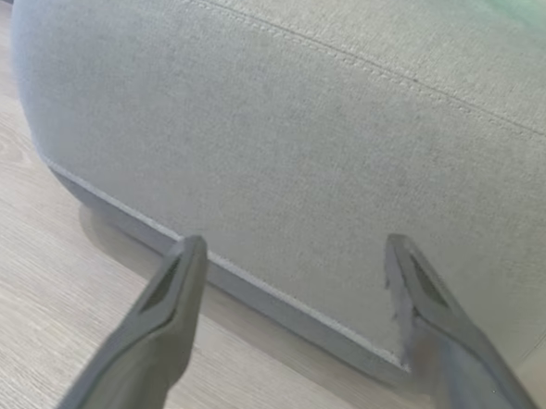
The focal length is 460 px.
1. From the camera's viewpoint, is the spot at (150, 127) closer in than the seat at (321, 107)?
no
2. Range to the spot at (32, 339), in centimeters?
That's 47.0 cm.
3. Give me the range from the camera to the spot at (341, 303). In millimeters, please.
About 378 mm.
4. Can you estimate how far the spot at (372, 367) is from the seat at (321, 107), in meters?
Close to 0.254 m.
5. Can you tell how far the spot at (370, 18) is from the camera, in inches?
Its depth is about 12.1 in.
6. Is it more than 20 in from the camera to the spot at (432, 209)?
no
